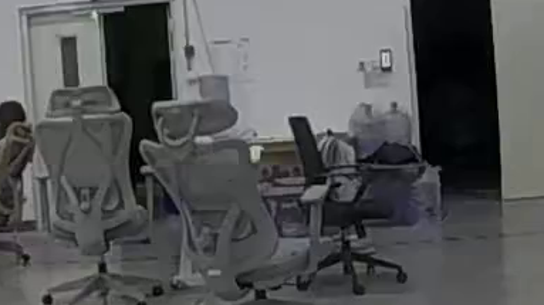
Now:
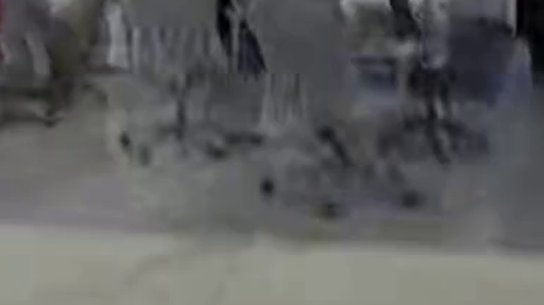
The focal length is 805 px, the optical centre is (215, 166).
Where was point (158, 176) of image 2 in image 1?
out of view
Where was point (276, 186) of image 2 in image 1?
out of view
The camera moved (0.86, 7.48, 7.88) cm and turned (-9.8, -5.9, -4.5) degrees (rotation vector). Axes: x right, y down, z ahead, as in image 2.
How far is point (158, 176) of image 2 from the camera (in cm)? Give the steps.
In image 1: out of view, so can't triangulate
Depth by eye ≈ 387.2 cm
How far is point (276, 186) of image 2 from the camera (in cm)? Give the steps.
In image 1: out of view, so can't triangulate
Depth by eye ≈ 366.0 cm
